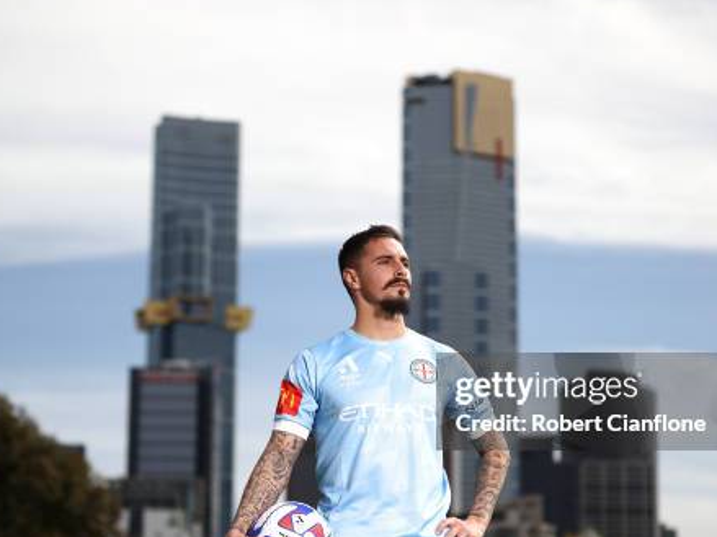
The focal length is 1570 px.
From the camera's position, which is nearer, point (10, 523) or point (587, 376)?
point (587, 376)

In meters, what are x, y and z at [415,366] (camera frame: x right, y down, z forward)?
(0.31, 0.53, 8.53)

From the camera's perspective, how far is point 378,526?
822 centimetres

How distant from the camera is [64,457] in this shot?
49849 millimetres

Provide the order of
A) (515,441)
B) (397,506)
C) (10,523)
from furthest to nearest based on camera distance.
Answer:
(10,523)
(515,441)
(397,506)

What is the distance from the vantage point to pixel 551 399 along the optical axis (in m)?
10.7

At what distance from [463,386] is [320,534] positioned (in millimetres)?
1197

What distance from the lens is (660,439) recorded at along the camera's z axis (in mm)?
11282

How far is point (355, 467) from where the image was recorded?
8283 mm

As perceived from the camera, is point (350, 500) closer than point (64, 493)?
Yes

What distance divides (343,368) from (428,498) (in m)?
0.83

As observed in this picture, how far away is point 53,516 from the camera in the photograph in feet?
160

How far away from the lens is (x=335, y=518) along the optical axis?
8.25 m

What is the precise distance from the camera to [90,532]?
49324 millimetres

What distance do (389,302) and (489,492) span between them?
1196 millimetres

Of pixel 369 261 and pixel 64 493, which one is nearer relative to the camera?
pixel 369 261

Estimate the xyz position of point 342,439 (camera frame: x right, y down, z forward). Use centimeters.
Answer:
(-9, 91, 832)

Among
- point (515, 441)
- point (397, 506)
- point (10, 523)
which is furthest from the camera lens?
point (10, 523)

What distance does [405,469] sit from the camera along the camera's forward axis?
8293 millimetres

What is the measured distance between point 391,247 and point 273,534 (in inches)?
64.7

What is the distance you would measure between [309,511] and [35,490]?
136 ft

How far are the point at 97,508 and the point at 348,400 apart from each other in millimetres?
42717

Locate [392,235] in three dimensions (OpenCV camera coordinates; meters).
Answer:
(0.19, -0.18, 8.54)
